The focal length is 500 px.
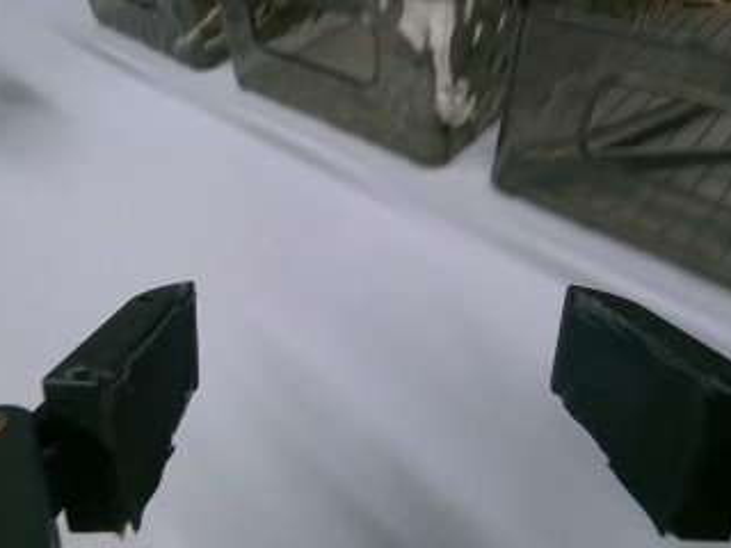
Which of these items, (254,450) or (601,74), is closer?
(254,450)

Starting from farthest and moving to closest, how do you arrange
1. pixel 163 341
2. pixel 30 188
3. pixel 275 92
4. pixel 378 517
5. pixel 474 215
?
pixel 275 92 → pixel 30 188 → pixel 474 215 → pixel 378 517 → pixel 163 341

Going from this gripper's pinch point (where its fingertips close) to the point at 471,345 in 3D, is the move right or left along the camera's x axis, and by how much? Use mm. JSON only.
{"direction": "right", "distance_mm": 35}

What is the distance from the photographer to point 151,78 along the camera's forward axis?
0.31 meters

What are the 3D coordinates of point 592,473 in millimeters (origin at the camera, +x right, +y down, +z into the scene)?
(62, 55, 141)

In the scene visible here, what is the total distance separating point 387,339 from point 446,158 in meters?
0.10

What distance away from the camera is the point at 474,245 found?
20.2 cm

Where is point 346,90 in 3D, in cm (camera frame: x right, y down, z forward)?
(-1.0, -8.8, 23.8)

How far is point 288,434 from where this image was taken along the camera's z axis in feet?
0.49

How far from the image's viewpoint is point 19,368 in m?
0.17

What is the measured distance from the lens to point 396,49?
0.21 meters

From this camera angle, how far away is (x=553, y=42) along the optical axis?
0.17 m

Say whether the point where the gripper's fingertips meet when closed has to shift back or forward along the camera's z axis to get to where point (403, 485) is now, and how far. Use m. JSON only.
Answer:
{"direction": "forward", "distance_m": 0.026}

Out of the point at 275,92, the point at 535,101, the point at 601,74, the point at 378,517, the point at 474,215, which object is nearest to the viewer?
the point at 378,517

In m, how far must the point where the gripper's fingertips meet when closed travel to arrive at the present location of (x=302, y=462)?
0.06

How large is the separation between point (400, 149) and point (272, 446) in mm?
151

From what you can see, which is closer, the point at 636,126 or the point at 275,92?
the point at 636,126

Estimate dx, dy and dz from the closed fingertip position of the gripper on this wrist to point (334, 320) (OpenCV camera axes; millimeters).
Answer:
(-11, 10, 65)

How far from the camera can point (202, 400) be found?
0.16m

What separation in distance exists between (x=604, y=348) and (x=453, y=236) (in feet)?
0.41

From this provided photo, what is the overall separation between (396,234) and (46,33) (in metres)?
0.36

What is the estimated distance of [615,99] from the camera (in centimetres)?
16.9

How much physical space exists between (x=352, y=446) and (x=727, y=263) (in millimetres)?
141

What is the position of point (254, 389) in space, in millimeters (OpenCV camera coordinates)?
(-36, 38, 160)

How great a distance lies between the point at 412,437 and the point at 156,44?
0.32 metres

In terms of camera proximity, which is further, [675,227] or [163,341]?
[675,227]

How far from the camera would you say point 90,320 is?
181 millimetres
